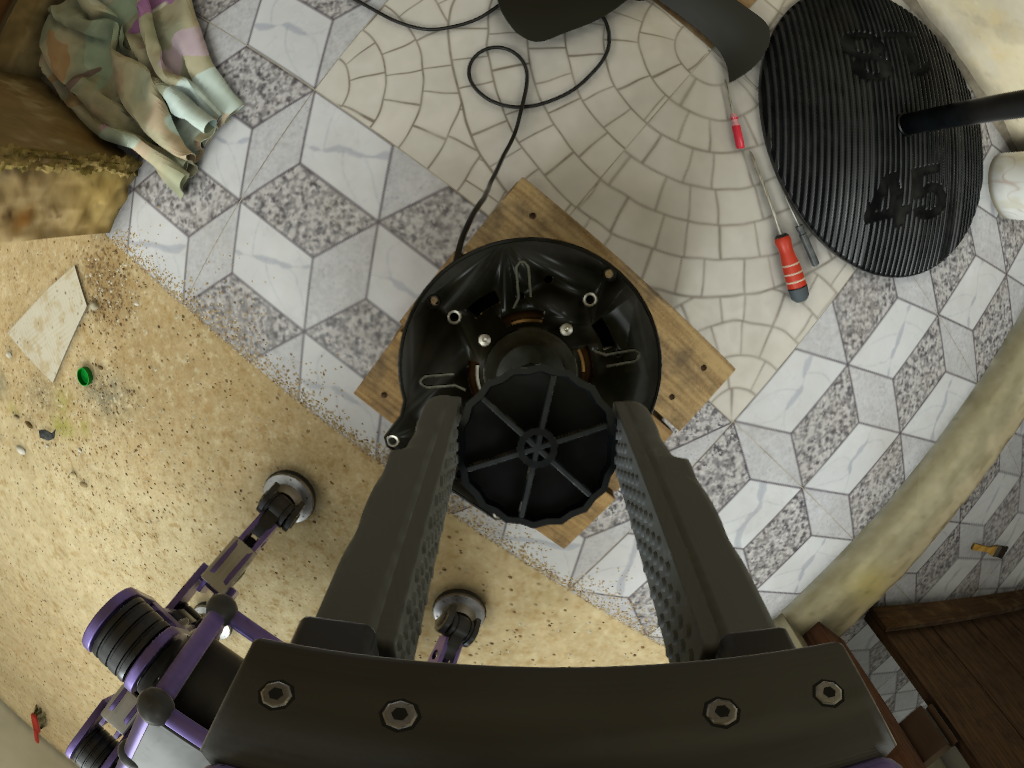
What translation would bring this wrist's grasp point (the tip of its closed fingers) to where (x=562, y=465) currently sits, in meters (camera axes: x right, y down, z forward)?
(0.008, 0.013, -0.010)

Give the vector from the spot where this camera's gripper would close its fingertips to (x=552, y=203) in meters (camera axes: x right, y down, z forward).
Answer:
(0.025, -0.157, 0.233)

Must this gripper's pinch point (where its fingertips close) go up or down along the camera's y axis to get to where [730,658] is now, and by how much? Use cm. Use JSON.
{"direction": "down", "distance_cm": 2.3}

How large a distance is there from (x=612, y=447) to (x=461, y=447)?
0.045m

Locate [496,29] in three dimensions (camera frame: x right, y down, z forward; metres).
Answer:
(-0.021, -0.487, 0.604)

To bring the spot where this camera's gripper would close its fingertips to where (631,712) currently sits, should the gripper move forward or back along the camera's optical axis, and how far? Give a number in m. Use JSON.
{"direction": "back", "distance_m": 0.117}

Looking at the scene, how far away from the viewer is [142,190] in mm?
663

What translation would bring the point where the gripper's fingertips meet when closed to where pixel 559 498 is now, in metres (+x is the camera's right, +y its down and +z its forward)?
(0.007, 0.023, -0.008)

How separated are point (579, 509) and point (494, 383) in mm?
46

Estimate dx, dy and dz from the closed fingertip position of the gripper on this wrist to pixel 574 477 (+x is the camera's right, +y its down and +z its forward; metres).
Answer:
(0.011, 0.016, -0.013)

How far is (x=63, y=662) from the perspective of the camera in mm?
1017

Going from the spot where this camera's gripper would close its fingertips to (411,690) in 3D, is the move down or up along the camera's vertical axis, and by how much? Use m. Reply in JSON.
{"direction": "down", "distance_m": 0.023}

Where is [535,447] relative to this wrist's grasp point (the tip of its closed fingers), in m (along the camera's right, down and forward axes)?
(-0.001, 0.006, -0.014)

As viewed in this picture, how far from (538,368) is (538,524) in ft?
0.155

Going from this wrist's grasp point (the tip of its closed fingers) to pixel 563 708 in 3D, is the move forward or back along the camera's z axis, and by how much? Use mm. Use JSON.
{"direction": "back", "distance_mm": 116}

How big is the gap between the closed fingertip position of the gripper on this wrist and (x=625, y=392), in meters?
0.112

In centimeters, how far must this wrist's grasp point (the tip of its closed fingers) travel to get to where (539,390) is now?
1.4

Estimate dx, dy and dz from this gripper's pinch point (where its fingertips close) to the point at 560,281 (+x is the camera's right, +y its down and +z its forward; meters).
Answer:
(0.016, -0.063, 0.084)

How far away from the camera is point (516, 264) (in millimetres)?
250

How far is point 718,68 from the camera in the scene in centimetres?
61.0
